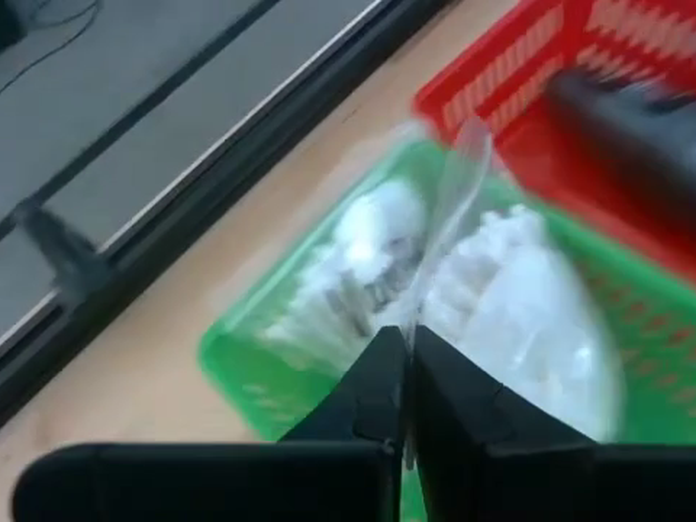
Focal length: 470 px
Query: How far away does the point at [274, 280] sit from the point where this was shot? Answer in centimetres. Round it. Format: JSON
Result: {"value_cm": 15}
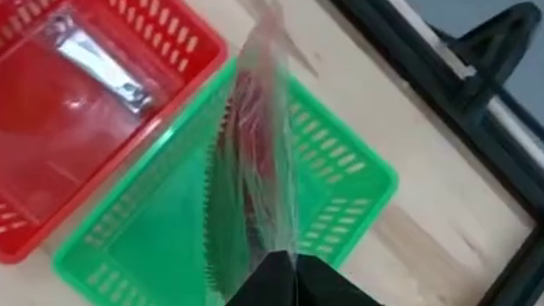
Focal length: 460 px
Query: How far away does the point at [343, 32] sit from the point where this was shot? Answer in centimetres. Round it. Format: JSON
Result: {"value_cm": 33}
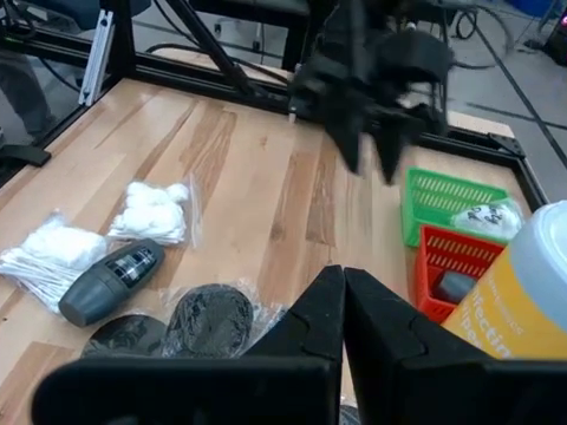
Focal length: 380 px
Query: How far away does the point at [464, 344] sit from the point where this was shot? Answer in centimetres. Round it. Format: JSON
Result: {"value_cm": 6}
